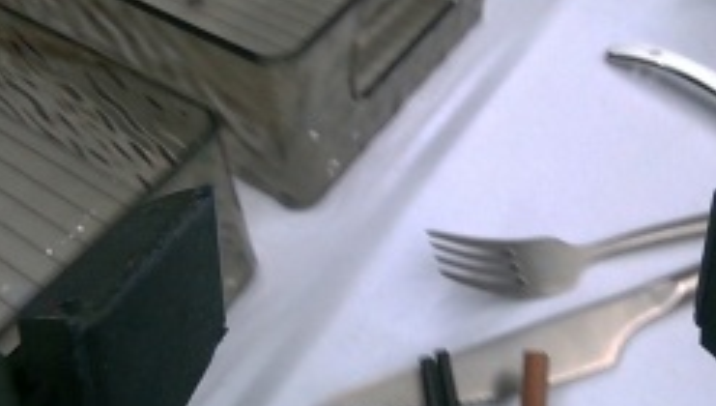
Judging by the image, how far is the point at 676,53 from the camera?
29.5 cm

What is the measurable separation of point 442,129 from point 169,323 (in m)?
0.204

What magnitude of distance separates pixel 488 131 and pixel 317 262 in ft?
0.310

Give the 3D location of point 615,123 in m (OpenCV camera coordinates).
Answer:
(0.114, -0.035, 0.269)

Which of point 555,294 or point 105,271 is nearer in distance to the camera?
point 105,271

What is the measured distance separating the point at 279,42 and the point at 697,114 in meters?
0.196

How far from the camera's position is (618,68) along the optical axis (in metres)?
0.289

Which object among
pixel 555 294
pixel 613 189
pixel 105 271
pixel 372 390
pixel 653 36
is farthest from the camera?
pixel 653 36

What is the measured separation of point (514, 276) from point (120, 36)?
164 mm

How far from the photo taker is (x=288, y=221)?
0.245 metres

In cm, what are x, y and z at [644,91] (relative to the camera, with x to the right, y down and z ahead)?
(13.3, -5.2, 28.0)

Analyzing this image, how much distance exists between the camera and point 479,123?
0.889 feet

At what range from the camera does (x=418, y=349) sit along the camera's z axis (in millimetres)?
213

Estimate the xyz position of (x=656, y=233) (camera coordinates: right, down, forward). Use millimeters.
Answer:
(114, 12, 231)

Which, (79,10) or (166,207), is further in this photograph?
(79,10)

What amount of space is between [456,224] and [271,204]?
73 mm

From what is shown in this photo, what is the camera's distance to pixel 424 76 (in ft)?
0.929

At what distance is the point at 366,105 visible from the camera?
0.245 m

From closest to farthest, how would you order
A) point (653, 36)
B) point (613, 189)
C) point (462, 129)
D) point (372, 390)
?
point (372, 390)
point (613, 189)
point (462, 129)
point (653, 36)

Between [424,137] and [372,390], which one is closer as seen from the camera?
[372,390]

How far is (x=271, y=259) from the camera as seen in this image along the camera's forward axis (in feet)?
0.774

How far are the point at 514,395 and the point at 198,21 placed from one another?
23.1 cm

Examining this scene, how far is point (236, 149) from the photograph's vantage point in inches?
9.37
